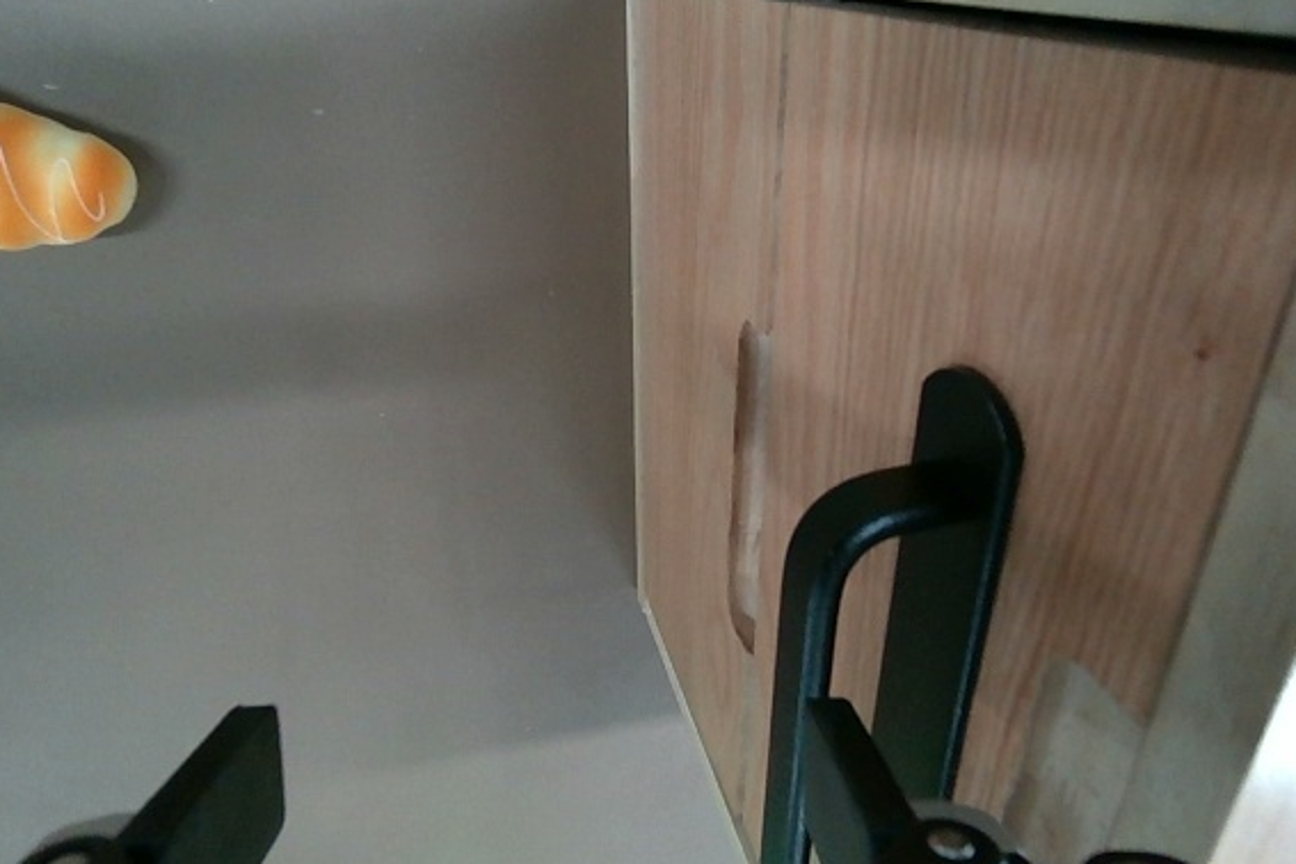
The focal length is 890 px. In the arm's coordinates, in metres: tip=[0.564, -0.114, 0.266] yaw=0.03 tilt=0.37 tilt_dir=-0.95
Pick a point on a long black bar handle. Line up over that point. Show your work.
Long black bar handle: at (938, 609)
Going straight down, the gripper lands at: (446, 244)
Offset right in the picture ≈ 0.081 m
Offset up in the picture ≈ 0.002 m
Picture right, in the arm's axes = (cos(yaw), sin(yaw)) = (cos(0.03), sin(0.03)) = (1.000, 0.030)
Picture up, in the arm's axes = (-sin(yaw), cos(yaw)) = (-0.030, 1.000)
Move = offset right × picture right + offset up × picture up = 0.081 × (1.000, 0.030) + 0.002 × (-0.030, 1.000) = (0.081, 0.004) m
New position = tip + move = (0.564, -0.114) + (0.081, 0.004) = (0.645, -0.110) m
Length of the move = √(0.081² + 0.004²) = 0.081 m
Lined up to begin with (within 0.02 m)? 0.081 ≥ 0.02, so no
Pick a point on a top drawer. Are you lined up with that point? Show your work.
Top drawer: at (1054, 266)
Going straight down, the gripper lands at: (446, 244)
Offset right in the picture ≈ 0.083 m
Offset up in the picture ≈ 0.076 m (measured parallel to the ground, though from here the point appears below the landing spot)
Picture right, in the arm's axes = (cos(yaw), sin(yaw)) = (cos(0.03), sin(0.03)) = (1.000, 0.030)
Picture up, in the arm's axes = (-sin(yaw), cos(yaw)) = (-0.030, 1.000)
Move = offset right × picture right + offset up × picture up = 0.083 × (1.000, 0.030) + 0.076 × (-0.030, 1.000) = (0.081, 0.078) m
New position = tip + move = (0.564, -0.114) + (0.081, 0.078) = (0.645, -0.036) m
Length of the move = √(0.081² + 0.078²) = 0.112 m
Lined up (within 0.02 m)? 0.112 ≥ 0.02, so no
